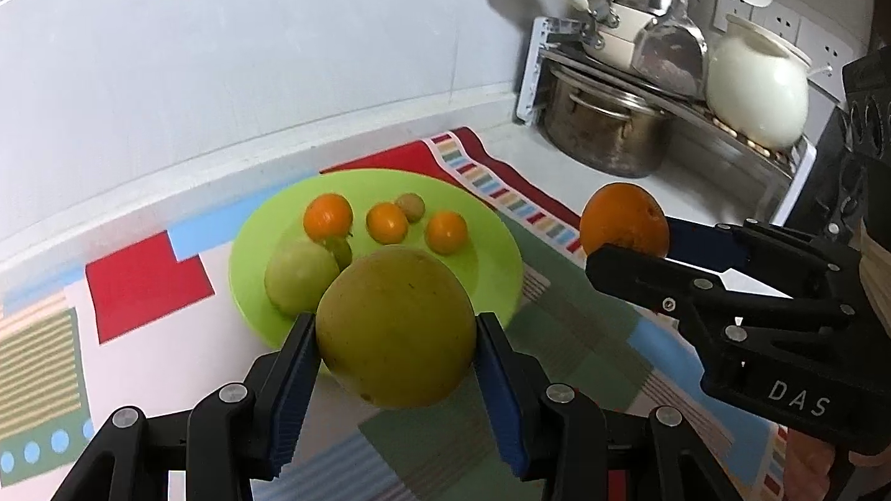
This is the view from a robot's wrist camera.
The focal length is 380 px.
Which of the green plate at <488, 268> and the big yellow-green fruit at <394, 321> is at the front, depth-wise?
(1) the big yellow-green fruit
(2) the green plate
(1) the big yellow-green fruit
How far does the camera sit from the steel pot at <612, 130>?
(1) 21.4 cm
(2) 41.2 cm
(2) 41.2 cm
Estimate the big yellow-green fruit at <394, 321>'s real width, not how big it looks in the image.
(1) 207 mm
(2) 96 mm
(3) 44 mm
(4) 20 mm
(3) 44 mm
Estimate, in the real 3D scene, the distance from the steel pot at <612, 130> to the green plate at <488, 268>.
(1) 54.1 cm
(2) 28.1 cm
(2) 28.1 cm
